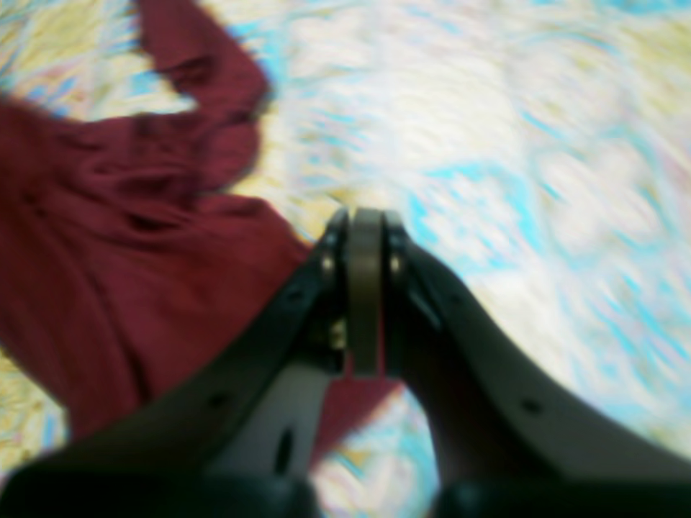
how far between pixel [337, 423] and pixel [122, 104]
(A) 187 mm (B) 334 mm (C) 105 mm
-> (B) 334 mm
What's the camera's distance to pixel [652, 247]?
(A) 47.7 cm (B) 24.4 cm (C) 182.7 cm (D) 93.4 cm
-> (B) 24.4 cm
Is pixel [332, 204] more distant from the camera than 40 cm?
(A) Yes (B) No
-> (B) No
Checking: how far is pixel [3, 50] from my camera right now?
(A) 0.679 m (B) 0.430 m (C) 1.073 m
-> (B) 0.430 m
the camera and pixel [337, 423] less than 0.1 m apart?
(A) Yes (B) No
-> (B) No
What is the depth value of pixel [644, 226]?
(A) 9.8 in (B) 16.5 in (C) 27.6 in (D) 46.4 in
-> (A) 9.8 in
